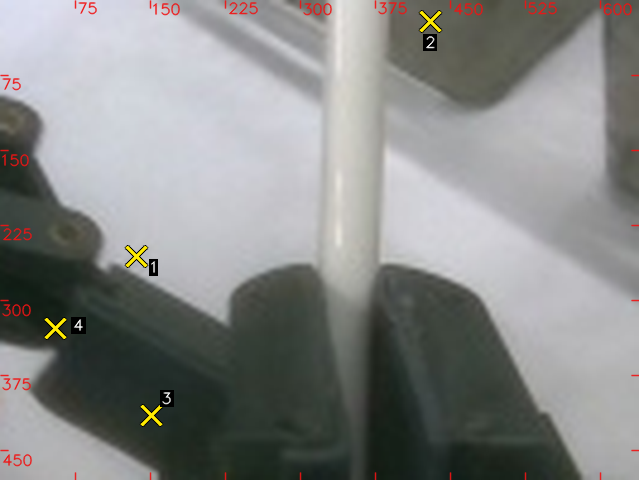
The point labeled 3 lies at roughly 135 mm from the camera.
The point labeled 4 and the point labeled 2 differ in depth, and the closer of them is the point labeled 4.
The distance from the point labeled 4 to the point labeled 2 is 178 mm.
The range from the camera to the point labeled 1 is 299 mm.
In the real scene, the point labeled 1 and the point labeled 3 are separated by 169 mm, point to point.
